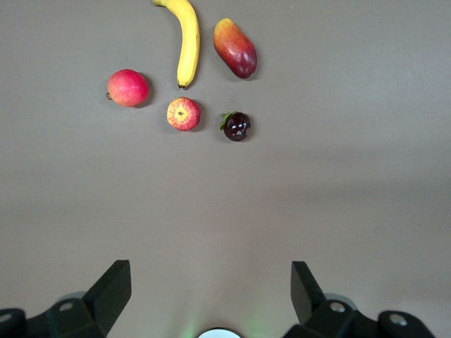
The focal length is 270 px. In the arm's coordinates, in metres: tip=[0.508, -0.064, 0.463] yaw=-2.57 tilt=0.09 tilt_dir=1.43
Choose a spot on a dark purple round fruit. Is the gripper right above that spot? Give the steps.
Dark purple round fruit: pixel (235, 124)
Going straight down, the gripper lands at: (234, 167)
Error right in the image ~ 0.005 m
Error up in the image ~ 0.096 m
Image right, in the arm's axes = (cos(yaw), sin(yaw)) = (cos(-2.57), sin(-2.57)) = (-0.841, -0.541)
Image up, in the arm's axes = (-sin(yaw), cos(yaw)) = (0.541, -0.841)
Move = error right * image right + error up * image up = 0.005 * (-0.841, -0.541) + 0.096 * (0.541, -0.841) = (0.048, -0.083) m
Target = tip + move = (0.508, -0.064) + (0.048, -0.083) = (0.556, -0.147) m
Distance to move = sqrt(0.048**2 + (-0.083)**2) = 0.096 m
Lined up (within 0.02 m)? 0.096 >= 0.02, so no
